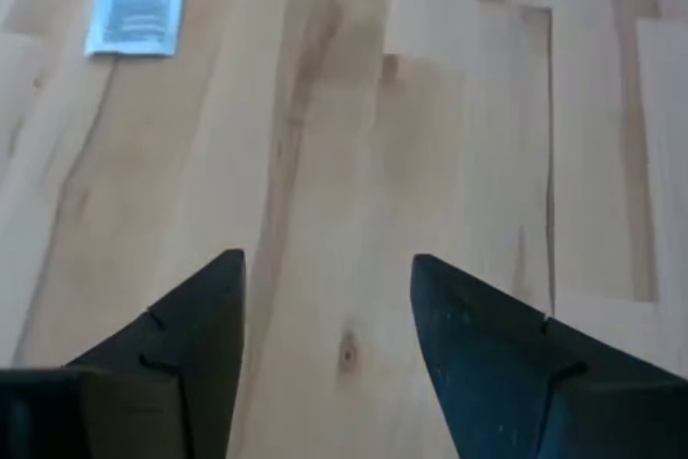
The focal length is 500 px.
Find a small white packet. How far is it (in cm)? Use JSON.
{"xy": [135, 22], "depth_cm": 27.9}
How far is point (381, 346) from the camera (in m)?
0.210
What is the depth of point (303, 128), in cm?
25.0
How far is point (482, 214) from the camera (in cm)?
22.9
